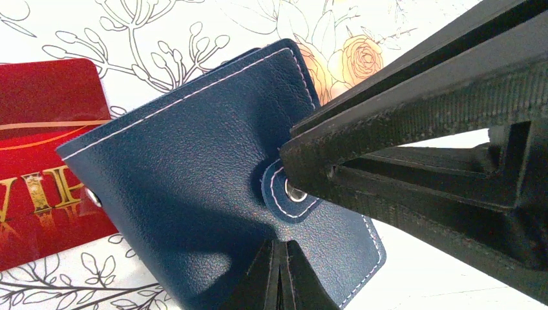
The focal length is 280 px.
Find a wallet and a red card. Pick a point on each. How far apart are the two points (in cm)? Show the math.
Wallet: pixel (178, 165), depth ≈ 7.9 cm
Red card: pixel (53, 108), depth ≈ 7.9 cm
Difference in the image plane ≈ 3.9 cm
Depth difference = 7.9 - 7.9 = 0.0 cm
Total distance = √(difference in the image plane² + depth difference²) = √(3.9² + 0.0²) = 3.9 cm
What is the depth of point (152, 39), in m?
0.09
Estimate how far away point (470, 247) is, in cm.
6.5
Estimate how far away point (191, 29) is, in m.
0.10
